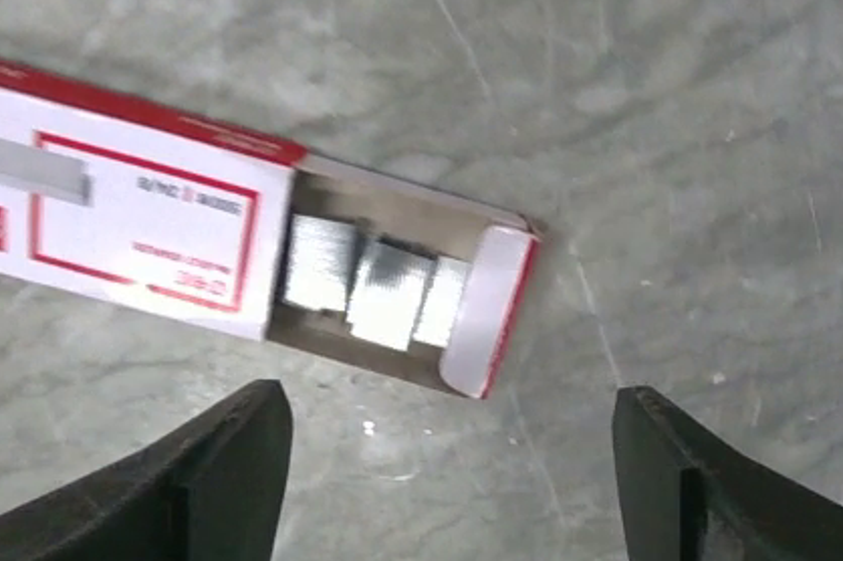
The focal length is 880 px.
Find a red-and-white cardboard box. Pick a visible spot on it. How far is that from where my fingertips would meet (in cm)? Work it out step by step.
Where the fingertips would meet: at (449, 408), depth ≈ 14.9 cm
Red-and-white cardboard box: at (107, 196), depth ≈ 16.5 cm
Forward = object depth − fingertip depth = 16.5 − 14.9 = 1.6 cm
Right of the fingertips ≈ -6.5 cm
Down from the fingertips ≈ -3.8 cm
Distance = √(forward² + right² + down²) = √(1.6² + (-6.5)² + (-3.8)²) = 7.7 cm
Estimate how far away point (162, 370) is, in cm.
19.4
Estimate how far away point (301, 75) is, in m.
0.166
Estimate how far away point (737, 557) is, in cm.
8.1
